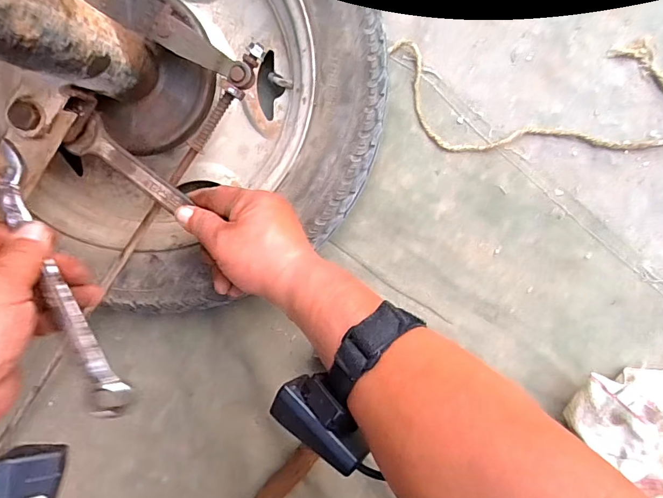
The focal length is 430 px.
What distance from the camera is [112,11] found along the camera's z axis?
371 millimetres

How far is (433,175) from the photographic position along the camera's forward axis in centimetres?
45.3

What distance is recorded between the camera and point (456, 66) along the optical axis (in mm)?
448

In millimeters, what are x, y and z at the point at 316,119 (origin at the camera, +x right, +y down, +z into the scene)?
(-13, -115, 386)

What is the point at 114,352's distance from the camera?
0.487 meters

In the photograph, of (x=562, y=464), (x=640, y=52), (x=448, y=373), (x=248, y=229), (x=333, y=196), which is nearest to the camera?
(x=562, y=464)

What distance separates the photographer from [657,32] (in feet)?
1.429

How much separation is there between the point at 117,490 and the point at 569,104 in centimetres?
64.8

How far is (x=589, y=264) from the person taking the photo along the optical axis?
445 millimetres

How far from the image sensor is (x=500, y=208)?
451 mm

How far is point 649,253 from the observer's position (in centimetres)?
44.1

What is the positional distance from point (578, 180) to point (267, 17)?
35.7 cm

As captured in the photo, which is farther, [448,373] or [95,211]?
[95,211]

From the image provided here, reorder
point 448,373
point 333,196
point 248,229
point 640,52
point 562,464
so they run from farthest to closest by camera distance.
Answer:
point 640,52, point 333,196, point 248,229, point 448,373, point 562,464

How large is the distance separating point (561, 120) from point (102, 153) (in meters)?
0.443

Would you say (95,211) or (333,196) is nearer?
(333,196)

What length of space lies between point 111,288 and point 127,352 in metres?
0.109

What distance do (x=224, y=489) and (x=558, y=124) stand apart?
53.5cm

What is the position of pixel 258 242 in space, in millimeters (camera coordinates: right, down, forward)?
(-53, -5, 316)

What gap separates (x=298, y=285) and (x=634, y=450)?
1.056 ft

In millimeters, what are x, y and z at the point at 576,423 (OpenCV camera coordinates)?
(235, 167, 402)

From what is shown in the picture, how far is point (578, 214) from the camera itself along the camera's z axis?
444 millimetres
